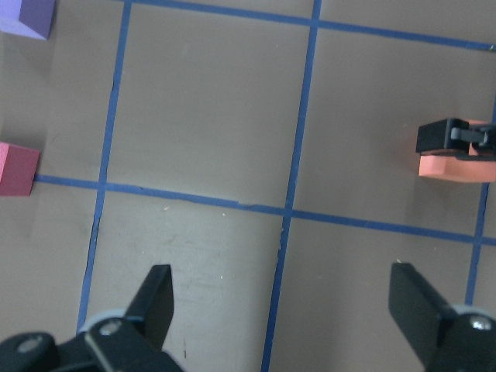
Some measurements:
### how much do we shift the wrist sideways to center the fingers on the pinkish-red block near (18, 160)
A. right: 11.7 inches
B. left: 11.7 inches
B

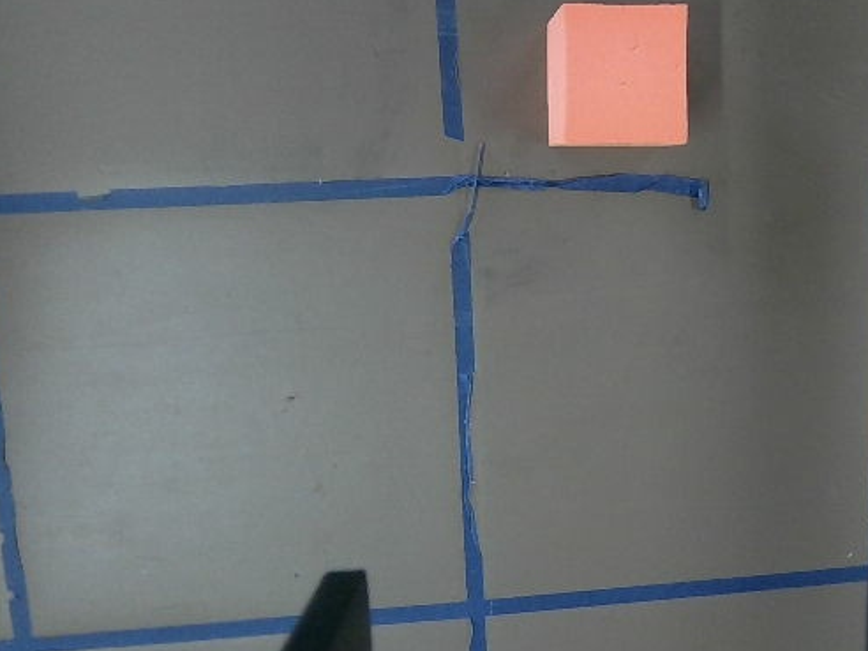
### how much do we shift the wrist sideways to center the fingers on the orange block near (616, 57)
right: 0.6 inches

